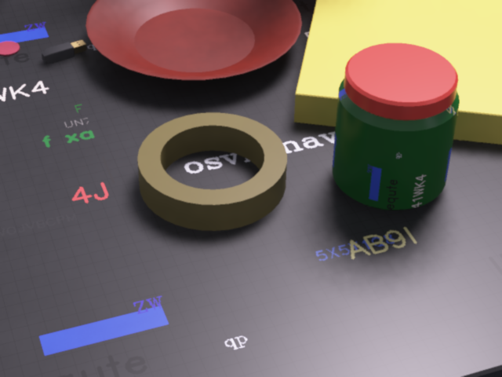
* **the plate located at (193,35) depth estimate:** 94.5cm
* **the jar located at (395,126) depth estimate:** 72.2cm
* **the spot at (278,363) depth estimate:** 66.1cm
